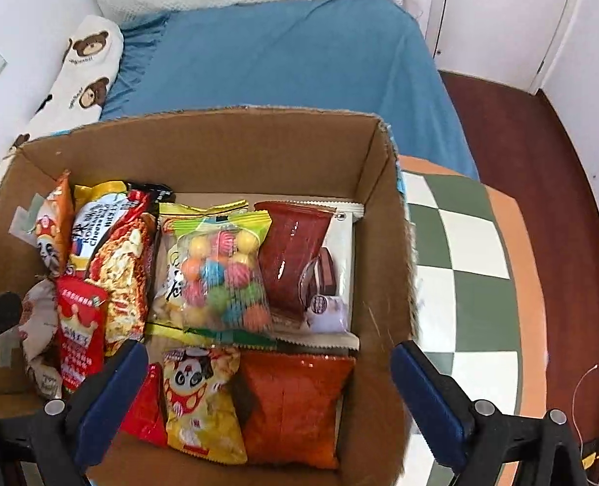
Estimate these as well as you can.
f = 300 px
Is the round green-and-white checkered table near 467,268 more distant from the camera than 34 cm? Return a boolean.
false
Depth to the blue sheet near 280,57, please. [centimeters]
88.5 cm or so.
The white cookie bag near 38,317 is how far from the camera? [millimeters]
It's about 187 mm away.
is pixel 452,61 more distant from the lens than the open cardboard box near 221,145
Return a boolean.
true
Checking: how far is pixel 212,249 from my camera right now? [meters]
Depth: 0.201 m.
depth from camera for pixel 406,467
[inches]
7.8 in or so.
